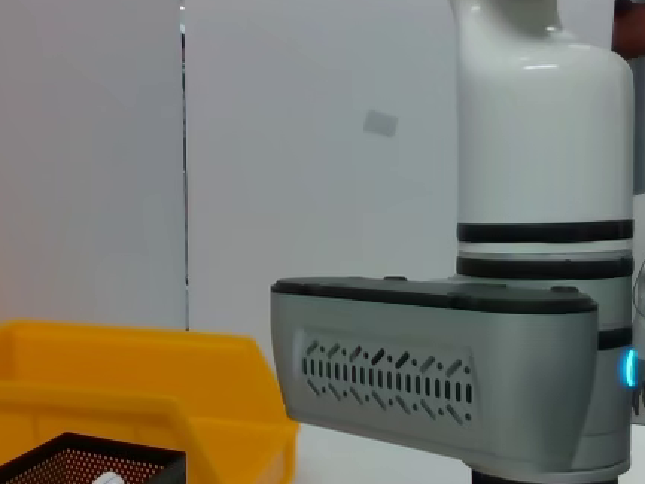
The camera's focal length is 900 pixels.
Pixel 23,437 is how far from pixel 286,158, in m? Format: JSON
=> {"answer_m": 0.446}
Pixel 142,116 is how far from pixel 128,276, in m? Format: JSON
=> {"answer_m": 0.146}
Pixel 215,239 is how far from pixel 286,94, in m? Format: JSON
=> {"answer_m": 0.161}
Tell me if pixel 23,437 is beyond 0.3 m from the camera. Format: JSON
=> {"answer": true}
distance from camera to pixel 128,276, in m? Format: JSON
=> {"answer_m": 0.822}
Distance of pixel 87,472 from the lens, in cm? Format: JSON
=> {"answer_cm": 46.0}
